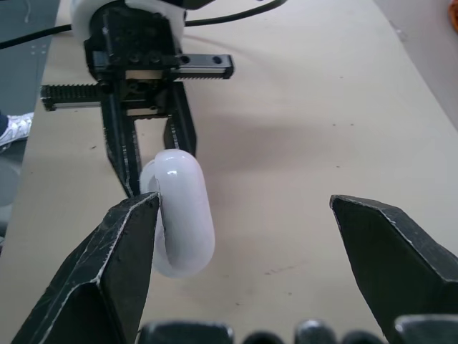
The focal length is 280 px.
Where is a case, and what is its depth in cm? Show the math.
Position in the image: (184, 213)
Opposite edges: (167, 150), (188, 276)
Size in pixels = √((188 − 167)² + (276 − 150)²) = 128 px
Real size ≈ 5.1 cm
Depth = focal length × real size / size in pixels = 280 × 5.1 / 128 = 11.2 cm
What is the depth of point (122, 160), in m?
0.130
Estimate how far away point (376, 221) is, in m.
0.077
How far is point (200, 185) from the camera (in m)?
0.110
